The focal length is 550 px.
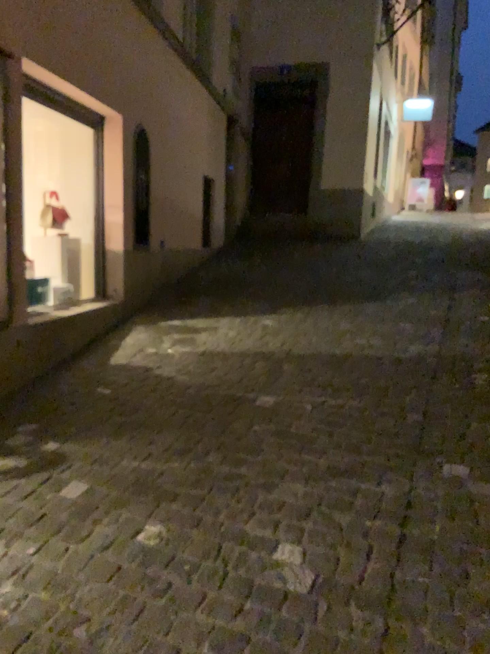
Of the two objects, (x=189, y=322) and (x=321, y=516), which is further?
(x=189, y=322)

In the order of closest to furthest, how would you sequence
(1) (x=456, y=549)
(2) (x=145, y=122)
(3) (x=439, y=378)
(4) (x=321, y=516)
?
(1) (x=456, y=549) < (4) (x=321, y=516) < (3) (x=439, y=378) < (2) (x=145, y=122)

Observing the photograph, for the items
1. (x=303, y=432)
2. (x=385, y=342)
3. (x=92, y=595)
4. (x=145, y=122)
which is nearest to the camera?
(x=92, y=595)

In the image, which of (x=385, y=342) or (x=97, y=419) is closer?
(x=97, y=419)

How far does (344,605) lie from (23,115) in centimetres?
408

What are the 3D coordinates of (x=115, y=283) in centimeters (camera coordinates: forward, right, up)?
(469, -110, 31)

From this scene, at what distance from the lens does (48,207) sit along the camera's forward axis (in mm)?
4375

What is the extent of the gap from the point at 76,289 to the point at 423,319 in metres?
2.85

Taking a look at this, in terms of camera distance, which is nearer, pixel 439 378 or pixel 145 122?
pixel 439 378

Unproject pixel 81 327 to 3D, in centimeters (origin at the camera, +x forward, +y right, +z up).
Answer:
(388, -115, -5)

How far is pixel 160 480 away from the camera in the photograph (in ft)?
7.34

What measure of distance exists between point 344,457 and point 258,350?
1.48 meters

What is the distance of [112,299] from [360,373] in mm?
2267

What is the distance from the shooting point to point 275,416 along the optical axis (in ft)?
9.27

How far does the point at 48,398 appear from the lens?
2.99 metres

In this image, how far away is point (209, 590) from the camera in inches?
65.7

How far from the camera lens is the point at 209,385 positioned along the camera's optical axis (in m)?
3.20

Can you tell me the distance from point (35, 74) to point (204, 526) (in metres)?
2.82

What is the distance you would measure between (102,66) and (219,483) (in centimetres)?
325

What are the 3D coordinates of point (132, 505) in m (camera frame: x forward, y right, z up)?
(2.06, -0.42, -0.70)

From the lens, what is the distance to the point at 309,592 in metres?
1.67

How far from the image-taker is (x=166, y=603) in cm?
162

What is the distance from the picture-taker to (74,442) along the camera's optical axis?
2523mm
